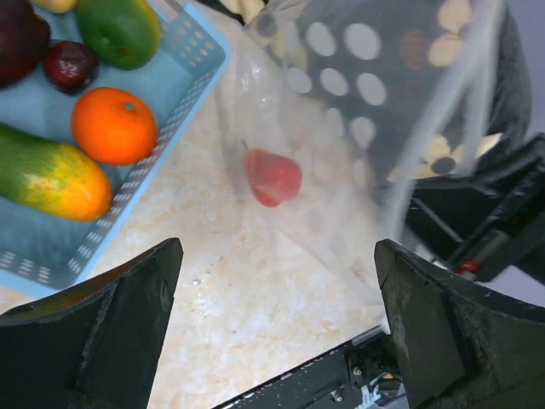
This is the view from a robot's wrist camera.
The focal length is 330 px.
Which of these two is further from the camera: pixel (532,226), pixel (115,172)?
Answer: Pixel (115,172)
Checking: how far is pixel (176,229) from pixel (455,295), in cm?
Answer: 35.8 centimetres
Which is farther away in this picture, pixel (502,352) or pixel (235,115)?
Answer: Pixel (235,115)
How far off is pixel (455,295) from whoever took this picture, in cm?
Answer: 8.4 centimetres
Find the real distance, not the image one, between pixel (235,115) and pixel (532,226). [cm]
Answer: 35.6 centimetres
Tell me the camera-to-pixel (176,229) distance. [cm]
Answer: 40.1 centimetres
